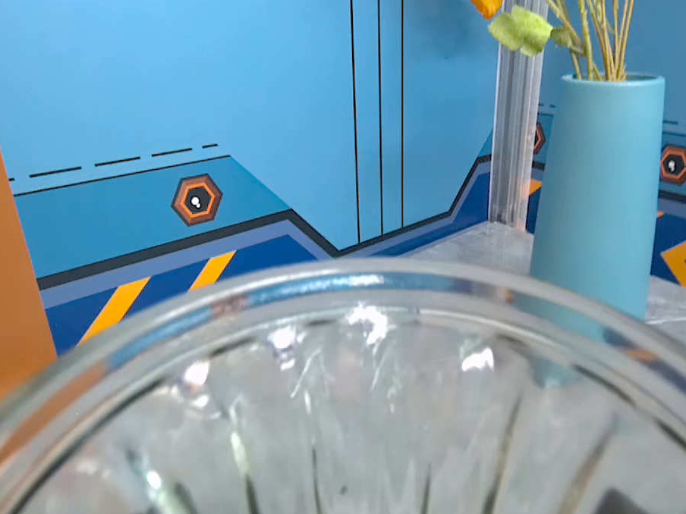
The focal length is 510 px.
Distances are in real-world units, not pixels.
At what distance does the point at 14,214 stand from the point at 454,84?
19.31 inches

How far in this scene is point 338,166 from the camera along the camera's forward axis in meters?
0.573

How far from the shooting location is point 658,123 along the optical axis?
0.340m

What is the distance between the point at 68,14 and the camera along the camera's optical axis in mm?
387

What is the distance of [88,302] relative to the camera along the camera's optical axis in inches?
18.00

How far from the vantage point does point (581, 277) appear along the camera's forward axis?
0.380 metres

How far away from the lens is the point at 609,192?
0.352m

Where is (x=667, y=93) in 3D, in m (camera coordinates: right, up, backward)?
(0.377, 0.178, -0.551)

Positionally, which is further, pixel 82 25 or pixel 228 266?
pixel 228 266

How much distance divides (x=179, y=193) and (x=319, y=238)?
167mm

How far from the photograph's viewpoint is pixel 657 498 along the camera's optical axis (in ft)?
0.253

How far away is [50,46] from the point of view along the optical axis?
1.267 feet

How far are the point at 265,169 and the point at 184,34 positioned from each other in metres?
0.136

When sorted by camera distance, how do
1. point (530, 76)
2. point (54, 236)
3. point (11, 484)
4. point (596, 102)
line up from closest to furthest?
point (11, 484), point (596, 102), point (54, 236), point (530, 76)

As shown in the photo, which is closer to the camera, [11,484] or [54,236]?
[11,484]

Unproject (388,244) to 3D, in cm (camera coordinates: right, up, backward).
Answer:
(6.0, 1.6, -65.4)

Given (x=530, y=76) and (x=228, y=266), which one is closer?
(x=228, y=266)

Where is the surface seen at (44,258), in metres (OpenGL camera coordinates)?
(-0.233, 0.000, -0.428)

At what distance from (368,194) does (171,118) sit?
9.51 inches

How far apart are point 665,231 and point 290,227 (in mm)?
456

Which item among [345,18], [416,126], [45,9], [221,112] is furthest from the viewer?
[416,126]

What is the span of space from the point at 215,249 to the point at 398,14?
1.035 ft

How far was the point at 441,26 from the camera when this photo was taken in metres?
0.603
